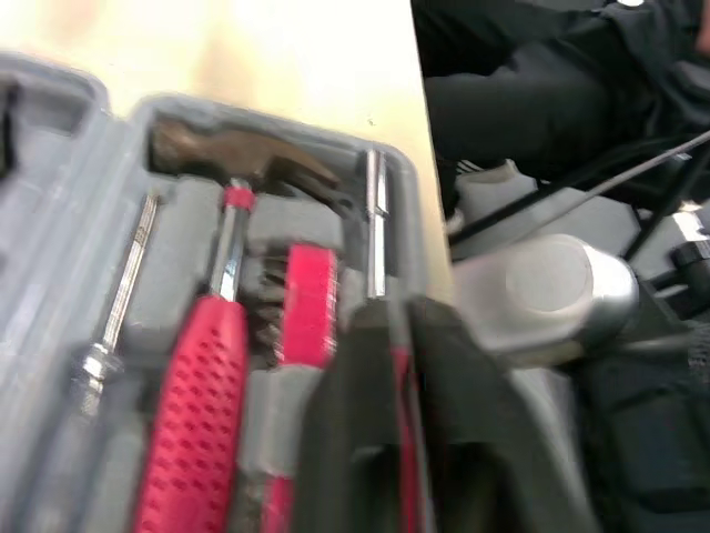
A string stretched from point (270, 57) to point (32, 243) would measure 15.1 cm.
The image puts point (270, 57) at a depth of 22.4 cm.
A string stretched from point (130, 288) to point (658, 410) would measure 28.3 cm.
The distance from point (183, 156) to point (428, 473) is 14.2 cm.
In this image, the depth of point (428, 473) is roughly 6.6 cm.
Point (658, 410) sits 25.1 cm from the camera.
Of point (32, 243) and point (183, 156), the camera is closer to point (32, 243).
